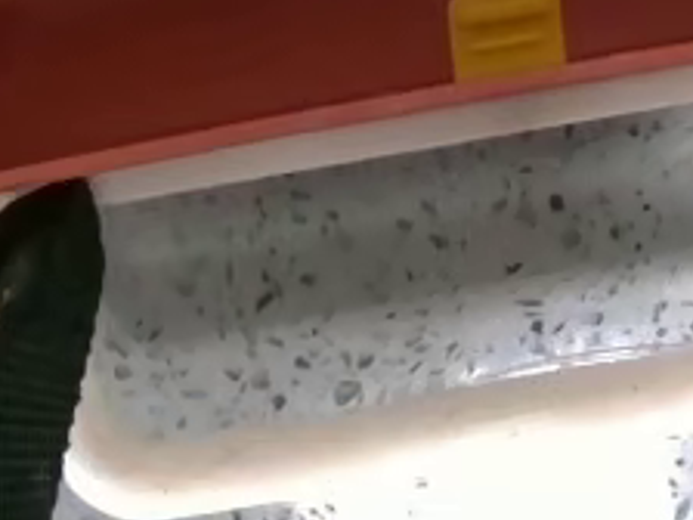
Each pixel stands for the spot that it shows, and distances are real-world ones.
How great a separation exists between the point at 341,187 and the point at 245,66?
2.7cm

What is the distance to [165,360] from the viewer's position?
0.188 meters

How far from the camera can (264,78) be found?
6.75 inches

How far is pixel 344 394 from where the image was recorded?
0.188 metres

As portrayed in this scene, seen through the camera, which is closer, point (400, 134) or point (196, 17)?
point (400, 134)

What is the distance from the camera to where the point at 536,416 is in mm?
147

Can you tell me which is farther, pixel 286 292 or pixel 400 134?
pixel 286 292

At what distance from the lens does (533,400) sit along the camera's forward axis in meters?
0.147

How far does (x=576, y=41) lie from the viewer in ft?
0.549

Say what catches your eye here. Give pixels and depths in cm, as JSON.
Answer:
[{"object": "handle bar", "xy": [474, 425], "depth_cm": 15.2}]

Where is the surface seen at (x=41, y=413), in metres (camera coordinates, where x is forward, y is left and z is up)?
(0.098, 0.029, -0.015)

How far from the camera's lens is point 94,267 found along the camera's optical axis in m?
0.114

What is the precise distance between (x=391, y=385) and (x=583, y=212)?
0.157ft

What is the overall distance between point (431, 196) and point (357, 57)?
29 mm

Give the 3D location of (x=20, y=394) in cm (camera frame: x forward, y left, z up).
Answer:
(9.3, 3.0, -1.2)

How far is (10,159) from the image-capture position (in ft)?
0.574

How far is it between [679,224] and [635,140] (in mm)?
17
